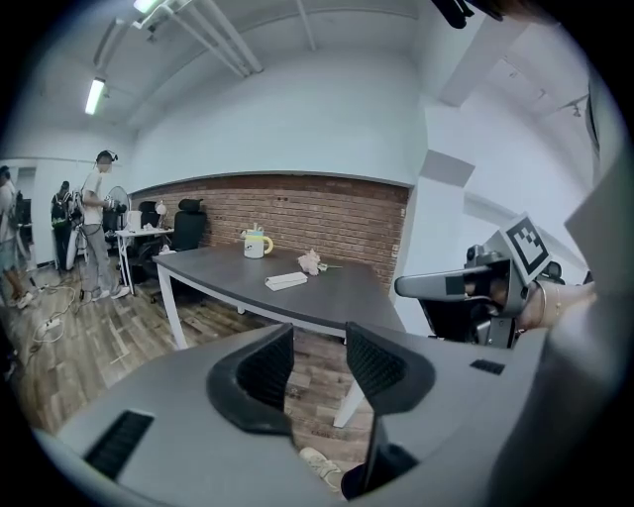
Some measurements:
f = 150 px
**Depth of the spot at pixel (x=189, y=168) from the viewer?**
1.35 m.

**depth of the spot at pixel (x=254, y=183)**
1.35 m from the camera.

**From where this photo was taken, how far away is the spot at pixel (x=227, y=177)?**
Maybe 1.40 m.

